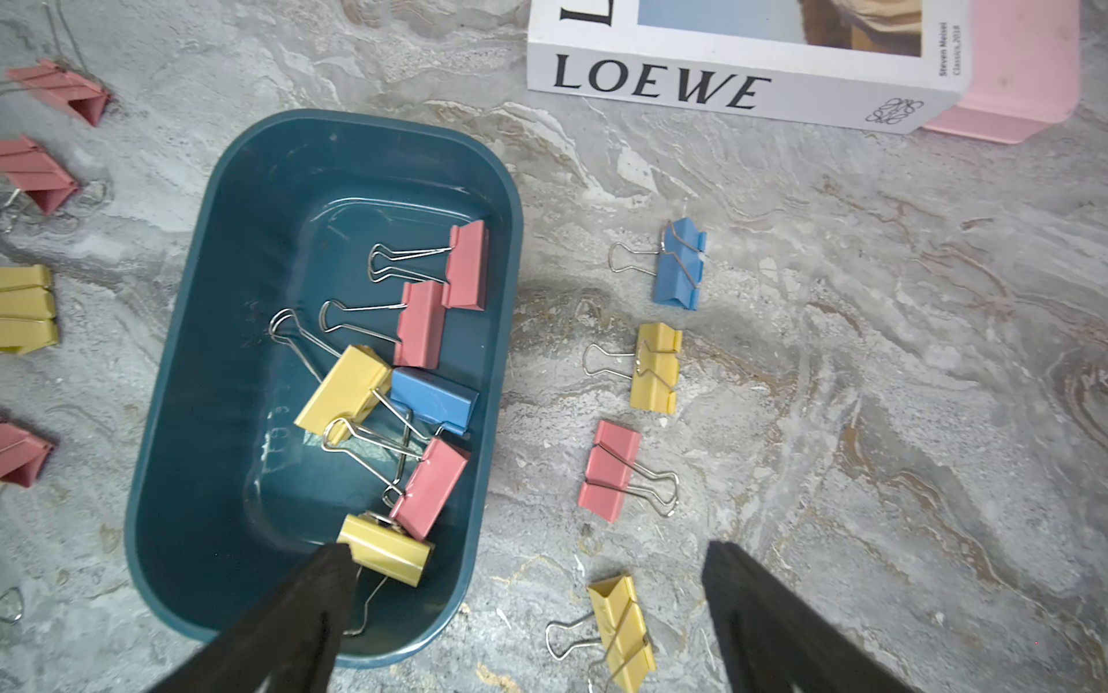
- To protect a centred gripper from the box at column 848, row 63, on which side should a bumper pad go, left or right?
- Right.
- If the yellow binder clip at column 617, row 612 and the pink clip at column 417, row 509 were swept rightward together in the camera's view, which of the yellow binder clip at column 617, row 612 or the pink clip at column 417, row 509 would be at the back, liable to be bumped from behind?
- The pink clip.
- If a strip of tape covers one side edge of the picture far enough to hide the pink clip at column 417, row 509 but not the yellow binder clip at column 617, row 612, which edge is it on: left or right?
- Left.
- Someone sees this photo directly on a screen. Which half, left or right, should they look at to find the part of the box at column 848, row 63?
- Right.
